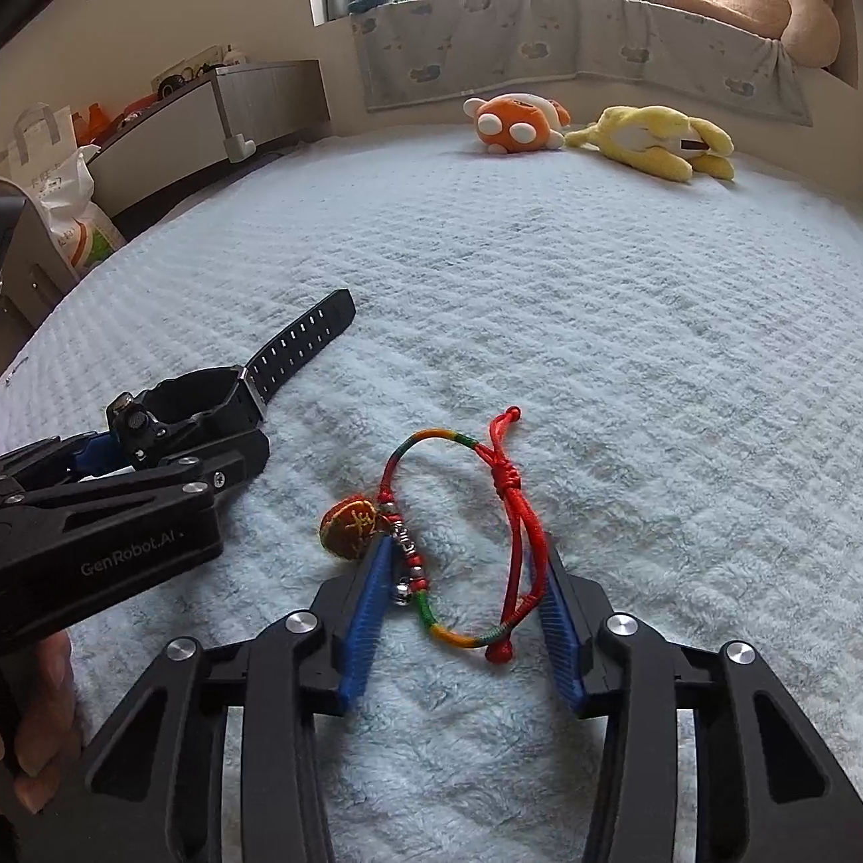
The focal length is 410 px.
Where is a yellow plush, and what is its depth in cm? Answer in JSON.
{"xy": [658, 143], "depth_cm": 37.1}
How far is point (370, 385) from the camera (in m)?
0.168
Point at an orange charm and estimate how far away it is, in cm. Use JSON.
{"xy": [349, 528], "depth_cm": 11.5}
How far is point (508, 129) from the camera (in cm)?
43.6
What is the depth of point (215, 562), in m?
0.122
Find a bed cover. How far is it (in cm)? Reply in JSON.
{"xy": [658, 332], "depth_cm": 17.9}
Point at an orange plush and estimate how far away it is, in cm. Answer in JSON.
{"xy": [518, 127], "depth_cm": 42.6}
